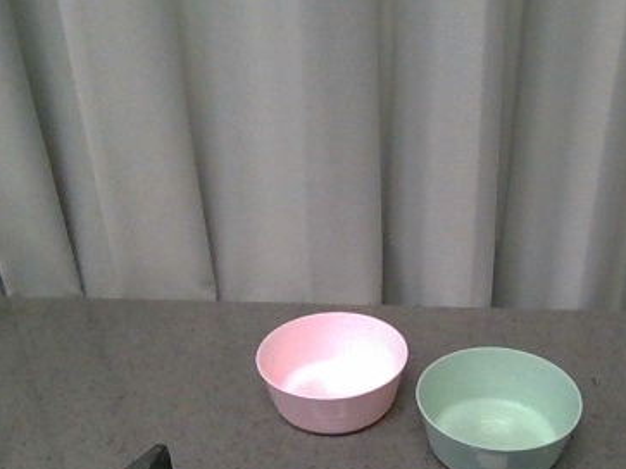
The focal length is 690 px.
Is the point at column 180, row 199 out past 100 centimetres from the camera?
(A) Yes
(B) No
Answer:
B
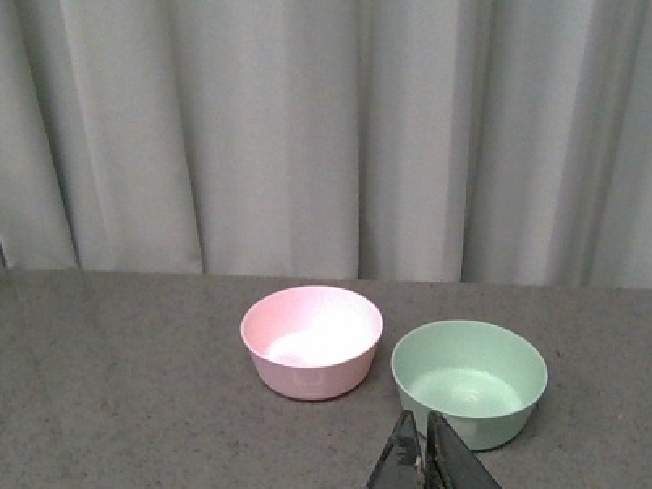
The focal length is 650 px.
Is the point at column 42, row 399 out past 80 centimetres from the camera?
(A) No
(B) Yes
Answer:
A
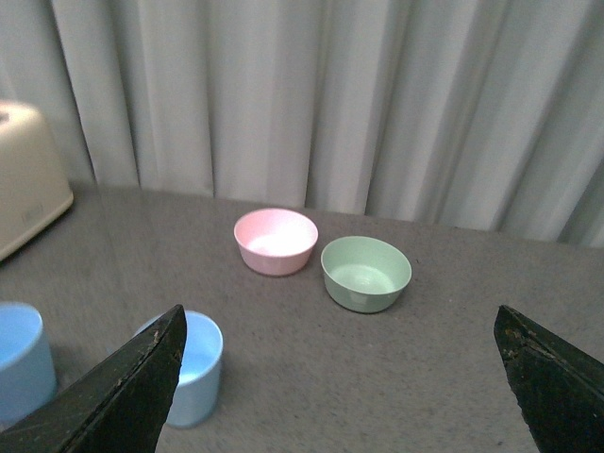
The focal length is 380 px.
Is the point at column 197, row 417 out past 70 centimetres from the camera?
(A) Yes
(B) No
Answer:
B
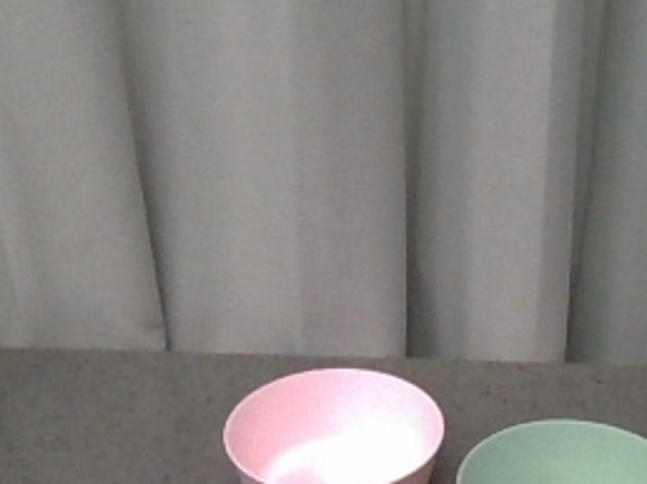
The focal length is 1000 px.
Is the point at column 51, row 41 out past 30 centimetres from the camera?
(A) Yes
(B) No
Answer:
A
